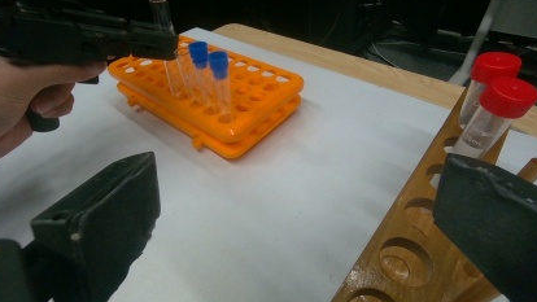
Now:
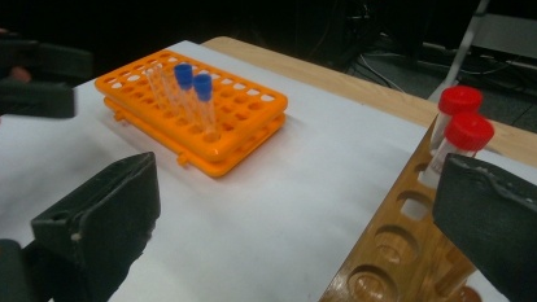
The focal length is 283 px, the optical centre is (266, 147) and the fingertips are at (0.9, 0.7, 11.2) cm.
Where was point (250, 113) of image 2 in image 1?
[266, 94]
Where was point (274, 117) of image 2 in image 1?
[289, 98]
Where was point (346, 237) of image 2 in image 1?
[368, 219]
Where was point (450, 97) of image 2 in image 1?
[485, 63]
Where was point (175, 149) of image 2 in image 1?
[190, 132]
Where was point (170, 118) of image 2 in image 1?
[184, 101]
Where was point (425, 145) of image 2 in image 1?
[454, 120]
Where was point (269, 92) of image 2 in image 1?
[284, 74]
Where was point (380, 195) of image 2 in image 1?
[403, 176]
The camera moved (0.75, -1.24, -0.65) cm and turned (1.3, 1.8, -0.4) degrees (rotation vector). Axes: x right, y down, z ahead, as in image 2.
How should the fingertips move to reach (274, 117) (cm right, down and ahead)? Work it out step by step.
Same point in image 1: (289, 98)
Lens distortion: small
Without the rotation = (289, 98) rotated by (-1.3, -1.8, 0.4) degrees = (280, 105)
Disparity in y = 105 - 117 = -12 px
Pixels from centre = 105 - 147 = -42 px
Depth = (focal length * move down - pixels from centre * move ahead) / disparity = (283 * (-1.24) - (-42) * (-0.65)) / (-12) = (-350.92 - 27.3) / (-12) = -378.22 / (-12) = 31.5 cm
Right of the camera = (x - centre x) * depth / focal length = (274 - 266) * 31.5 / 283 = 0.9 cm
Down from the camera = (y - centre y) * depth / focal length = (117 - 147) * 31.5 / 283 = -3.3 cm
From the fingertips = (right, down, depth) - fingertips = (0.9, -3.3, 31.5) - (0.9, 0.7, 11.2) = (0.0, -4.0, 20.3) cm
Between the fingers? no
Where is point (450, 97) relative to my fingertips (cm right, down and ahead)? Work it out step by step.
Same point in image 1: (485, 63)
Lens distortion: small
Without the rotation = (485, 63) rotated by (-1.3, -1.8, 0.4) degrees = (470, 73)
Disparity in y = 73 - 97 = -24 px
Pixels from centre = 73 - 147 = -74 px
Depth = (focal length * move down - pixels from centre * move ahead) / disparity = (283 * (-1.24) - (-74) * (-0.65)) / (-24) = (-350.92 - 48.1) / (-24) = -399.02 / (-24) = 16.6 cm
Right of the camera = (x - centre x) * depth / focal length = (450 - 266) * 16.6 / 283 = 10.8 cm
Down from the camera = (y - centre y) * depth / focal length = (97 - 147) * 16.6 / 283 = -2.9 cm
From the fingertips = (right, down, depth) - fingertips = (10.8, -2.9, 16.6) - (0.9, 0.7, 11.2) = (9.9, -3.6, 5.4) cm
Between the fingers? no
